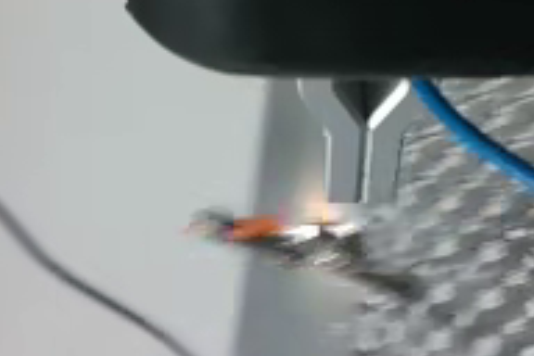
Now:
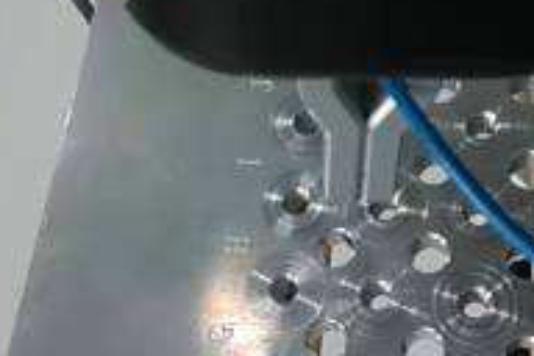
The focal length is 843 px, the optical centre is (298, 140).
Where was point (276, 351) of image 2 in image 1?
out of view
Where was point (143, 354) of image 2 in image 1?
out of view
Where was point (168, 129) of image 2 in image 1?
out of view
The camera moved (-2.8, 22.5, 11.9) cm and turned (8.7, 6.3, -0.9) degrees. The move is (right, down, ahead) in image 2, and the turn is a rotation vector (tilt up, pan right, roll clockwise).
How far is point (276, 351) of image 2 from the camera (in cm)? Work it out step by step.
Match in image 1: out of view, so can't triangulate
Depth ≈ 17.8 cm
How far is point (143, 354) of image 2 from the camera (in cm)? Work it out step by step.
Match in image 1: out of view, so can't triangulate
Depth ≈ 18.4 cm
